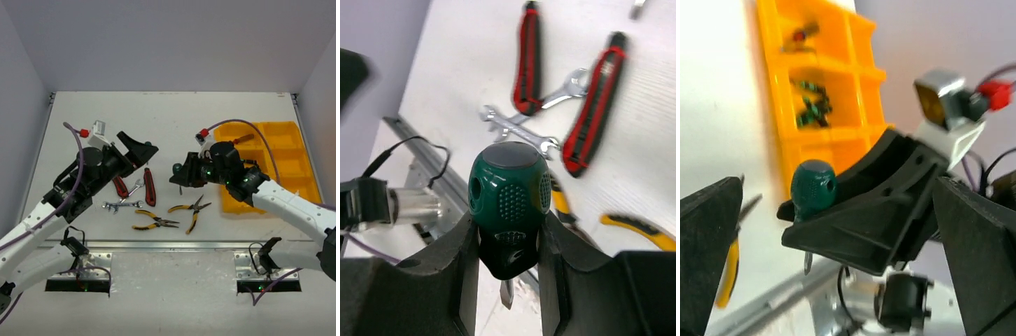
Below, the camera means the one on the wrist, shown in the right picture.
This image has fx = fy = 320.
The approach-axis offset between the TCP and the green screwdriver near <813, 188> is 1.6 in.
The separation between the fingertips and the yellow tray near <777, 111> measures 14.4 in.
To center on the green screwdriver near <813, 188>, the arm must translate left.
